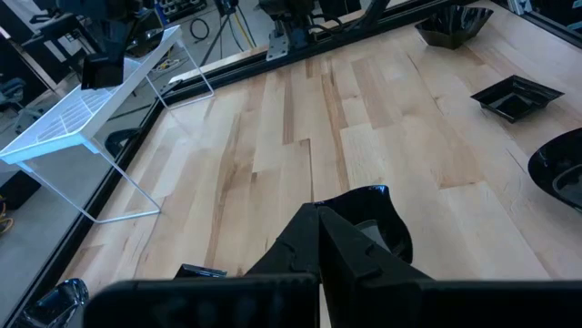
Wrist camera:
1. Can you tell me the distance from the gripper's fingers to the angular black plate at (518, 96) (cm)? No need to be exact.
37cm
